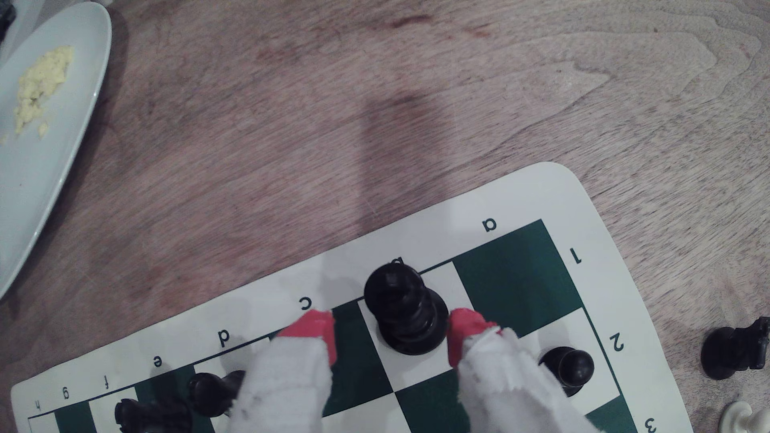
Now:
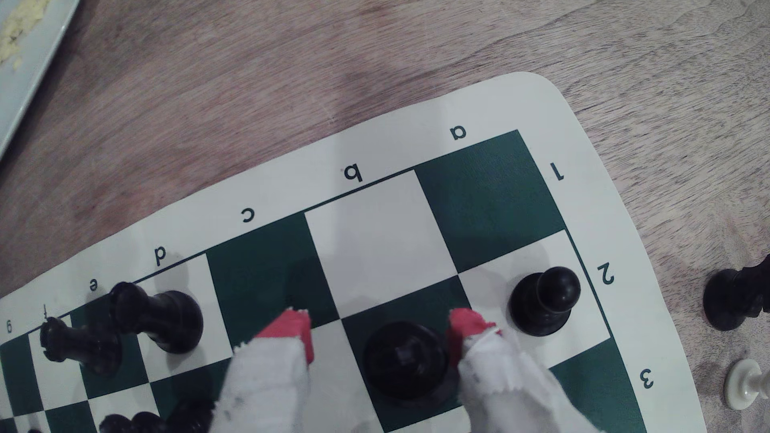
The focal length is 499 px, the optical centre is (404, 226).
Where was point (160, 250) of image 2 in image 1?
[224, 333]
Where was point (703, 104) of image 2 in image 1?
[707, 174]
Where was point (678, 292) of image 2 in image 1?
[679, 351]
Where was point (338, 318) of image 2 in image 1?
[392, 391]
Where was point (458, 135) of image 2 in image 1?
[490, 227]
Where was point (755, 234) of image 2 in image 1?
[750, 291]
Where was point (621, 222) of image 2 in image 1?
[630, 296]
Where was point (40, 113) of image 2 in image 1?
[77, 186]
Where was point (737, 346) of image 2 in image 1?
[731, 391]
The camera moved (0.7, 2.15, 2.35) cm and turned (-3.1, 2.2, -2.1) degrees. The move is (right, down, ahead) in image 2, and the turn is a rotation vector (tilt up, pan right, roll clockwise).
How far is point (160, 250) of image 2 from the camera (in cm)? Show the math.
In image 1: (224, 333)
Lens distortion: too large to triangulate
Depth ~ 15.7 cm
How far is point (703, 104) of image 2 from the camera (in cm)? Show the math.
In image 1: (707, 174)
Lens distortion: too large to triangulate
Depth ~ 15.8 cm
